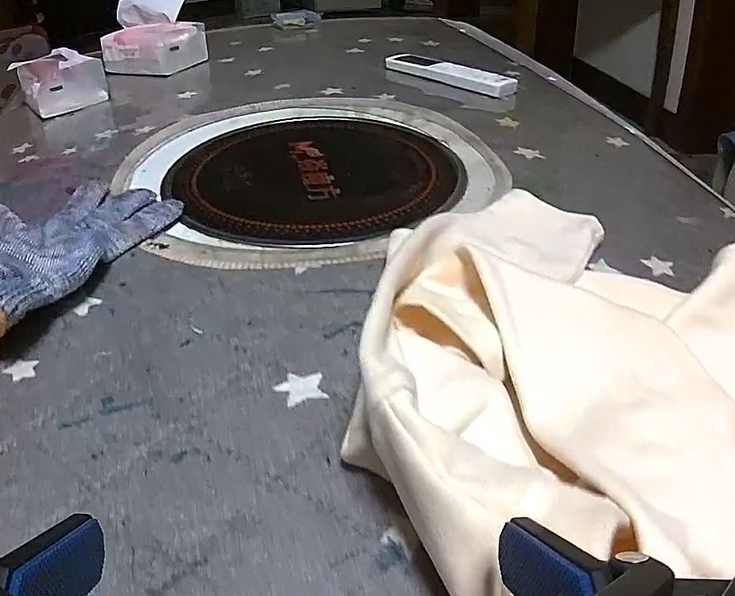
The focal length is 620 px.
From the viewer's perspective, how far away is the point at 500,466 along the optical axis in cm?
18.3

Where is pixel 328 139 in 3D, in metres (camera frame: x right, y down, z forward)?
(-0.033, -0.142, 0.538)

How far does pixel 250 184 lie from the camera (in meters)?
0.47

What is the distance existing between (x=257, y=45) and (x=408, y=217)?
54.4 centimetres

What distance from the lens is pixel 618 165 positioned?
50.8cm

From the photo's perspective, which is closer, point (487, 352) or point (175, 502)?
point (175, 502)

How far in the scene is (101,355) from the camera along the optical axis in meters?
0.30

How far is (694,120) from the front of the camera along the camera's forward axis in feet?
7.31

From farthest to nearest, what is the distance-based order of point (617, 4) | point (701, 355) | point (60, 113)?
1. point (617, 4)
2. point (60, 113)
3. point (701, 355)

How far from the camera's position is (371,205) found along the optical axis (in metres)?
0.44

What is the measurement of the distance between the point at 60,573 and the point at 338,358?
0.20 meters

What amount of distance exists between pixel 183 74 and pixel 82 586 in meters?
0.72

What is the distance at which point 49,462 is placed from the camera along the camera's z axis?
0.24 meters

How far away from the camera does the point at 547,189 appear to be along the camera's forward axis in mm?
458

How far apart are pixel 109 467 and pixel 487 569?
0.17 m

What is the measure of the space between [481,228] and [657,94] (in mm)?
2514

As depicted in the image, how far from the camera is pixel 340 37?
85.8 cm

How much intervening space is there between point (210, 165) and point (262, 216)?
10.8 centimetres

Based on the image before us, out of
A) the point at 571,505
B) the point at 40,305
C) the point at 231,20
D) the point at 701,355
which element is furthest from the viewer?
the point at 231,20

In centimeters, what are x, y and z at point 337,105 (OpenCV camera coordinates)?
(-2.7, -19.7, 60.7)

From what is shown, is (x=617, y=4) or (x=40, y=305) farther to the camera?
(x=617, y=4)

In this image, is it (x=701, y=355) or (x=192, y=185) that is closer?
(x=701, y=355)

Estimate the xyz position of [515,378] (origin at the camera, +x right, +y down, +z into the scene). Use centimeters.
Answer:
(6.6, 3.4, 26.5)
